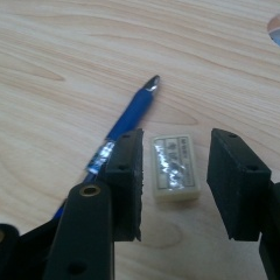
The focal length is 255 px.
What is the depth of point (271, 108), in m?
0.151
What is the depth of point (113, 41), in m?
0.192
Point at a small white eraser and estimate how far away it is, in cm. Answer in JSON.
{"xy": [173, 169], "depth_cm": 12.5}
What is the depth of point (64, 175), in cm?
14.2
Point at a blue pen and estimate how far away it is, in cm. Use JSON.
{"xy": [130, 120], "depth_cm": 14.6}
